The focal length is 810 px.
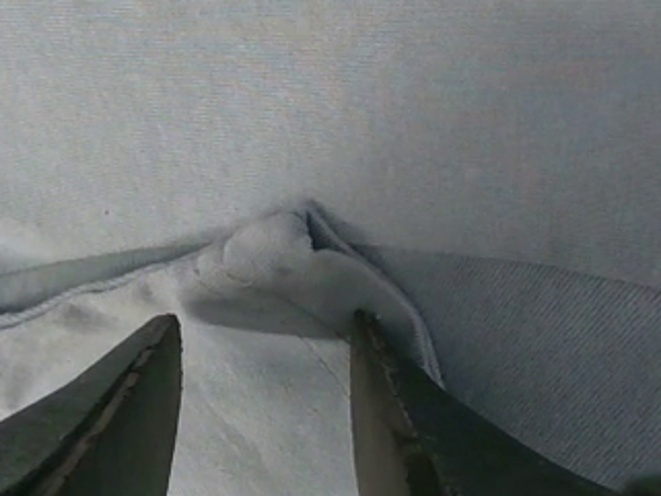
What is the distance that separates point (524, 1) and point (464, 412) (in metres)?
0.057

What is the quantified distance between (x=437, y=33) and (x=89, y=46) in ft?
0.211

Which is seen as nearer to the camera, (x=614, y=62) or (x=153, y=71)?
(x=614, y=62)

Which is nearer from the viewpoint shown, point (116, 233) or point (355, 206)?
point (355, 206)

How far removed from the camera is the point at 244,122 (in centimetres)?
14.0

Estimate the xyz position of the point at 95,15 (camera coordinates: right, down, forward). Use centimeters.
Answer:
(-4.1, -4.1, 14.0)

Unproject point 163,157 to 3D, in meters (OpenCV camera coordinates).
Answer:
(-0.031, -0.017, 0.150)

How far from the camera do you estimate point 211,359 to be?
0.171 metres

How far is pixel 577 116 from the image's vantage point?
4.66 inches

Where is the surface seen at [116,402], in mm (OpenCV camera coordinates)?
(-27, 19, 100)

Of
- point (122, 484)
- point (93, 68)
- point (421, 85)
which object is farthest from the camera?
point (93, 68)

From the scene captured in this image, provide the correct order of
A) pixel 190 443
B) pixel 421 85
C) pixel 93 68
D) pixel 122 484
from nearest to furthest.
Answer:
pixel 122 484, pixel 421 85, pixel 93 68, pixel 190 443

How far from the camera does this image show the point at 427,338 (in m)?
0.145

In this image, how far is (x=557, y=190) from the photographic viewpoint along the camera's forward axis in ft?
0.410

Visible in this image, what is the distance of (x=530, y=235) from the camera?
0.130 m

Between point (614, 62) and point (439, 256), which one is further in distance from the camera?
point (439, 256)

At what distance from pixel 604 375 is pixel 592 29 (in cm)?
5.8

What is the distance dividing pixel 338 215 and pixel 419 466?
6.7cm

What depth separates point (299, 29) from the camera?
128 mm

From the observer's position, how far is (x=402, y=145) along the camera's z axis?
5.16 inches

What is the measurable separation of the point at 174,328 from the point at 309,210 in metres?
0.031

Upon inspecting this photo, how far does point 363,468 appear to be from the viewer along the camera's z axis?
126 mm

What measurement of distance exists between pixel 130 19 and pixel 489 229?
0.071 metres
